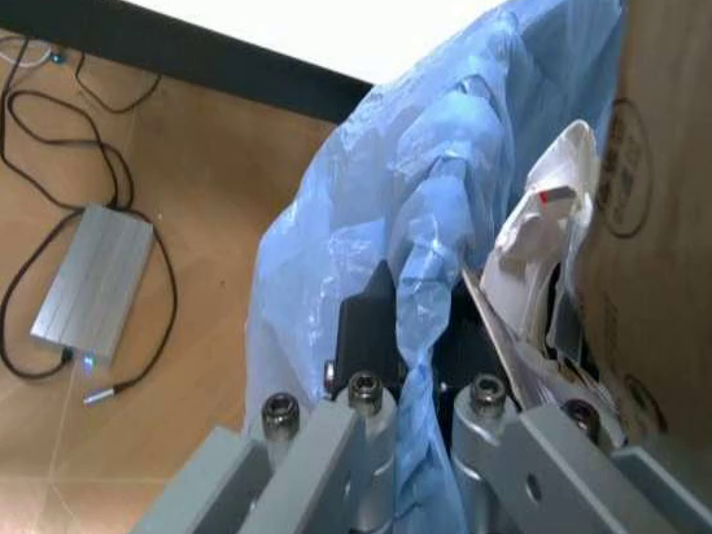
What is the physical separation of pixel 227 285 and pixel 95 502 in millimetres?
406

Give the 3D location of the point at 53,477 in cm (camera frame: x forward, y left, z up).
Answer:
(72.2, 52.3, -27.4)

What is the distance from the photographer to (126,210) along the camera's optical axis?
965mm

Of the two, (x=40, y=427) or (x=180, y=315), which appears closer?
(x=40, y=427)

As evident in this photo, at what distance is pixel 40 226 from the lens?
883mm

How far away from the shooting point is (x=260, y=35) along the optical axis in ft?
0.79

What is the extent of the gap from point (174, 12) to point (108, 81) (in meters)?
1.05

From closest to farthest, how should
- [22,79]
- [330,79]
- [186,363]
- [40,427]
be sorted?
[330,79], [40,427], [186,363], [22,79]

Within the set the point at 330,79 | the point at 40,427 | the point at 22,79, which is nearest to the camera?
the point at 330,79

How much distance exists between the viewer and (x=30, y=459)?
72.1 cm

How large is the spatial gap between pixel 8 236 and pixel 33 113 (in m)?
0.25

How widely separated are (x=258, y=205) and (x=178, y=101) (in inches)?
12.26

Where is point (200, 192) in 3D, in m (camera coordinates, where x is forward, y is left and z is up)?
(1.055, 0.386, 0.137)

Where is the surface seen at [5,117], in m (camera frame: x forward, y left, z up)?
(0.953, 0.777, 0.249)

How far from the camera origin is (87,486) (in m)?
0.73

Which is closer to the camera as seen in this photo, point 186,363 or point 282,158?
point 186,363

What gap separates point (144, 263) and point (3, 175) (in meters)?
0.31

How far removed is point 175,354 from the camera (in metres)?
0.88

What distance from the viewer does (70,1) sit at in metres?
0.22

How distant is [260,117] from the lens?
1.22 metres

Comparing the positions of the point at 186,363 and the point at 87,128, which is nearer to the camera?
the point at 186,363

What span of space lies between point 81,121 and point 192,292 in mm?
425

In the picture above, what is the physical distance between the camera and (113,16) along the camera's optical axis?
8.79 inches
